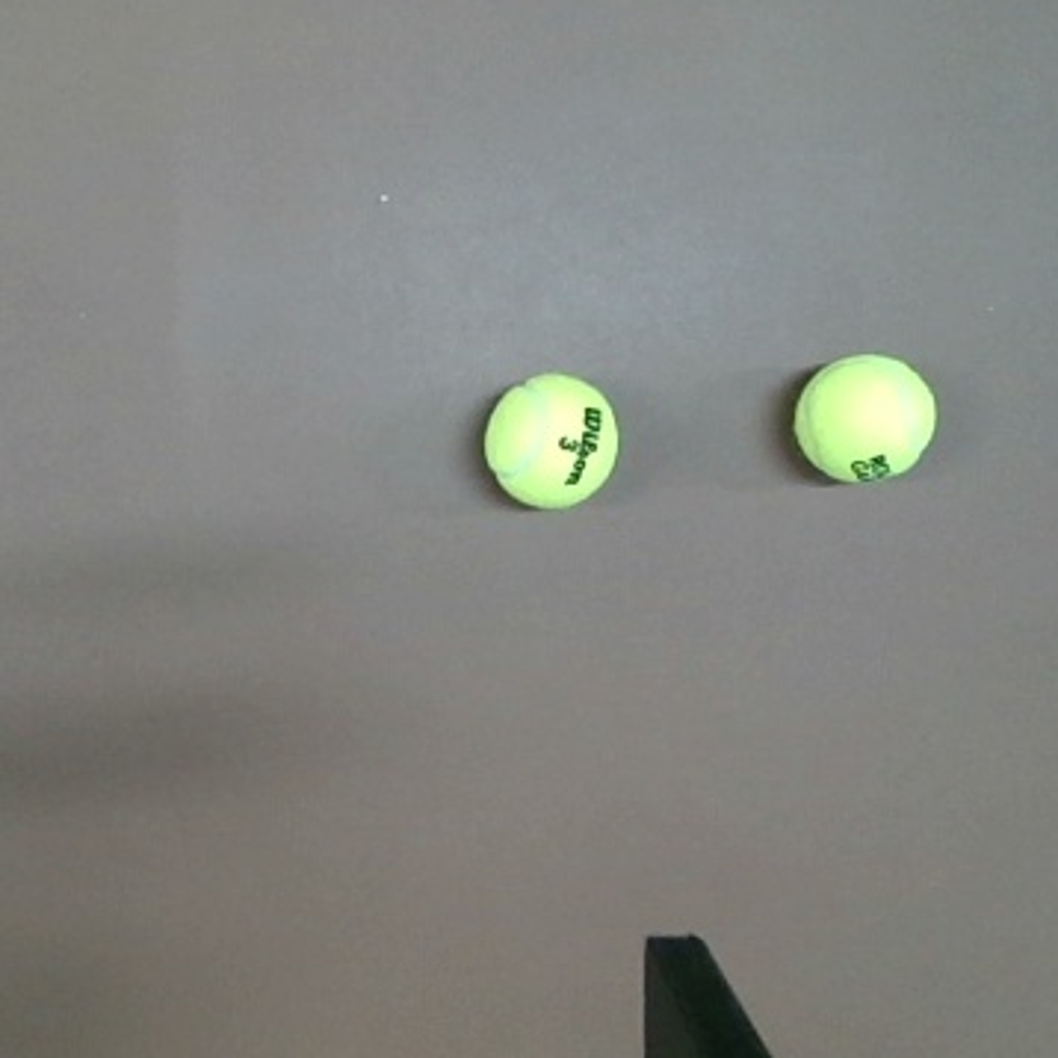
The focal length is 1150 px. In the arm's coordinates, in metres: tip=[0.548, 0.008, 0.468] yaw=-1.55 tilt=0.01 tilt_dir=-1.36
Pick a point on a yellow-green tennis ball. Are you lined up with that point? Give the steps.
Yellow-green tennis ball: pixel (551, 441)
Going straight down, the gripper lands at: (349, 554)
Offset right in the image ≈ 0.102 m
Offset up in the image ≈ 0.062 m
Image right, in the arm's axes = (cos(yaw), sin(yaw)) = (cos(-1.55), sin(-1.55)) = (0.021, -1.000)
Image up, in the arm's axes = (-sin(yaw), cos(yaw)) = (1.000, 0.021)
Move = offset right × image right + offset up × image up = 0.102 × (0.021, -1.000) + 0.062 × (1.000, 0.021) = (0.064, -0.101) m
New position = tip + move = (0.548, 0.008) + (0.064, -0.101) = (0.612, -0.093) m
Length of the move = √(0.064² + (-0.101)²) = 0.120 m
Lined up (within 0.02 m)? 0.120 ≥ 0.02, so no
